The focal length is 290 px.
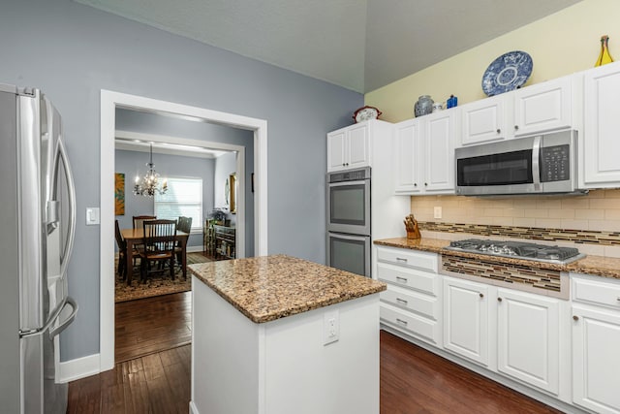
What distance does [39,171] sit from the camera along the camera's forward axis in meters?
1.19

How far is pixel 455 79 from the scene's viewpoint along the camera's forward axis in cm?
279

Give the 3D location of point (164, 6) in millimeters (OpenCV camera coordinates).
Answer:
(-1137, -1564, 2264)

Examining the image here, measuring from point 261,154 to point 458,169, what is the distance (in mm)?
1835

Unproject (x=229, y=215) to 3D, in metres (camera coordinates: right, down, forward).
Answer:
(-1.96, 0.21, 7.02)

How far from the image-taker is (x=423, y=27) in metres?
2.69

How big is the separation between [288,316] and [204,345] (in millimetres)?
721

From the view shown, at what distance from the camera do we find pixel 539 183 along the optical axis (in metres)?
1.97

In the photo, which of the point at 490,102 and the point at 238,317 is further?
the point at 490,102

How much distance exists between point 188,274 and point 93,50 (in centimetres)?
380

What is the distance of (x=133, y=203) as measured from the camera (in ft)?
22.7

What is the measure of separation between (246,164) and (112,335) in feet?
9.58

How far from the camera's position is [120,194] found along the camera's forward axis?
670 cm

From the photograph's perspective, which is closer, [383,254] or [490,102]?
[490,102]

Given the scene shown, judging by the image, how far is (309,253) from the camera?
329 cm

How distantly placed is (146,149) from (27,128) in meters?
6.43

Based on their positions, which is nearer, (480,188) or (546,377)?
(546,377)

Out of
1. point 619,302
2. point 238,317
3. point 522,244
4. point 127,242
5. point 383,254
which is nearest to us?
point 238,317

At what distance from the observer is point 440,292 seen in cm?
231

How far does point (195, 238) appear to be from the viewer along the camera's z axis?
7699 mm

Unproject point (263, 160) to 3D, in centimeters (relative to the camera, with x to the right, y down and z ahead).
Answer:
(-48, -47, 296)

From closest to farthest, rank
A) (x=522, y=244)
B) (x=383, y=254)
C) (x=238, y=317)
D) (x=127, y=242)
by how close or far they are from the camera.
(x=238, y=317), (x=522, y=244), (x=383, y=254), (x=127, y=242)

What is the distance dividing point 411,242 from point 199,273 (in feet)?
6.42
